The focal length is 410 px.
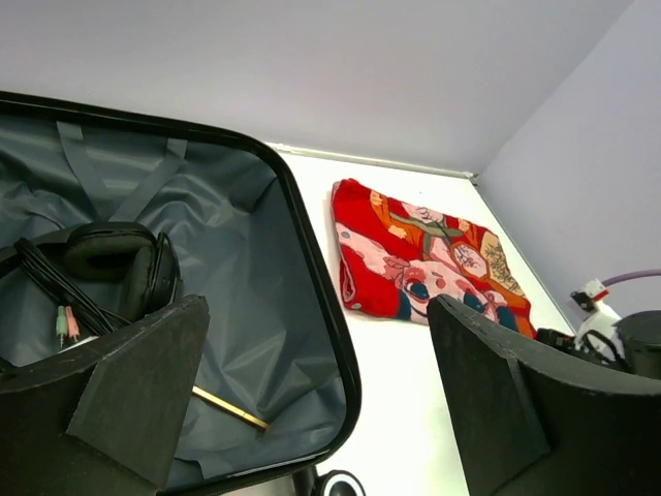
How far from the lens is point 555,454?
6.8cm

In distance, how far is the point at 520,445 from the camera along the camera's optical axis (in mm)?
80

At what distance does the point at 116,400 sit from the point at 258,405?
1.197 feet

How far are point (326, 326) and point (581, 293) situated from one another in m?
0.30

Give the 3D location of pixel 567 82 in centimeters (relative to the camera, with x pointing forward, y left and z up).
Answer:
(84.8, -49.6, 36.4)

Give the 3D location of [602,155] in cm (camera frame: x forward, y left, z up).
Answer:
(78.9, -53.1, 19.4)

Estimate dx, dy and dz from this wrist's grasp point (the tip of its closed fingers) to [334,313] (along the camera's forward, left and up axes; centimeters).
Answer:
(27.4, -0.6, -4.6)

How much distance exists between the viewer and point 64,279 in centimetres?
39.2

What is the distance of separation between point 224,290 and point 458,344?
0.41 metres

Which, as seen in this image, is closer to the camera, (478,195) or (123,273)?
(123,273)

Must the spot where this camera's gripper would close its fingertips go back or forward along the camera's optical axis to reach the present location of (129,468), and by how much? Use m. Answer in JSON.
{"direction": "back", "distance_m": 0.056}

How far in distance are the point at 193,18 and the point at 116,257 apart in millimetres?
350

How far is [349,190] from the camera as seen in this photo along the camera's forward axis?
709 mm

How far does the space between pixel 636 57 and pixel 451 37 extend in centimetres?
36.0

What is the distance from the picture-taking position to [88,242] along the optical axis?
40.2 centimetres

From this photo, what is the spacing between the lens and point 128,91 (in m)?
0.60

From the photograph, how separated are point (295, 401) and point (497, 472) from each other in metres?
0.34

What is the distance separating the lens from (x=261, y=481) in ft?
0.97

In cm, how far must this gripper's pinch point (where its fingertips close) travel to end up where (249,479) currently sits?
22.0

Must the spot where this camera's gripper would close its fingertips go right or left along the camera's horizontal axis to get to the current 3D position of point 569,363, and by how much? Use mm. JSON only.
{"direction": "right", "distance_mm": 54}

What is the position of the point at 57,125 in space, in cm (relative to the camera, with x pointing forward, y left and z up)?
(44.3, 30.6, 14.2)

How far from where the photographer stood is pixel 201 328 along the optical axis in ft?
0.48

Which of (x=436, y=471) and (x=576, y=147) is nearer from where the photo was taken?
(x=436, y=471)

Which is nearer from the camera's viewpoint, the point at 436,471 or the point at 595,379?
the point at 595,379

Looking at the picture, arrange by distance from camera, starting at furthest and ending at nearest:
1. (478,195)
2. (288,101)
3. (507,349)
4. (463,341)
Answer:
(478,195)
(288,101)
(463,341)
(507,349)

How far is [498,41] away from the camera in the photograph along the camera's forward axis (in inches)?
28.52

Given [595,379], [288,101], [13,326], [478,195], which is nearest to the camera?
[595,379]
